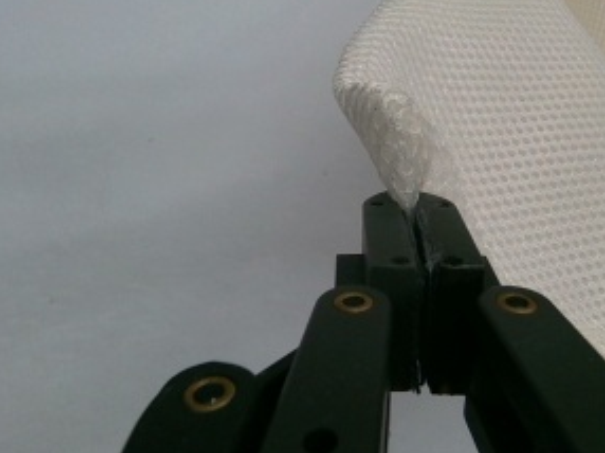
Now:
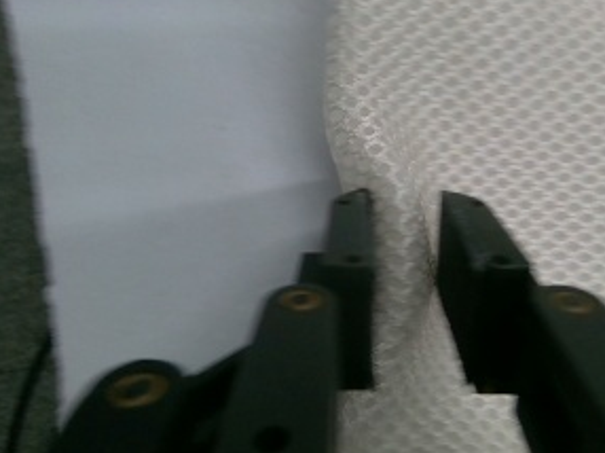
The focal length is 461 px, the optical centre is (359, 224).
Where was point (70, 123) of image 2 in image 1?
out of view
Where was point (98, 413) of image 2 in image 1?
on the gripper
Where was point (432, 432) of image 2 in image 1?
out of view
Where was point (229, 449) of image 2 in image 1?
on the gripper
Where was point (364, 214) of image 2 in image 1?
on the gripper
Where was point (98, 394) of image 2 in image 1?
on the gripper
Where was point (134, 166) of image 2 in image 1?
out of view
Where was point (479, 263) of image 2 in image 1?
on the gripper
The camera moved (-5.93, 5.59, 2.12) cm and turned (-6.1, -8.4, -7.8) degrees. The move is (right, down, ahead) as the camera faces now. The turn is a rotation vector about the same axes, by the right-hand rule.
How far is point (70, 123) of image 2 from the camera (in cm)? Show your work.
Match in image 1: out of view, so can't triangulate
Estimated depth ≈ 12.7 cm
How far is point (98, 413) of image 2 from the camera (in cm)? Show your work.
Match in image 1: it moves with the camera, so can't triangulate
Estimated depth ≈ 5.5 cm
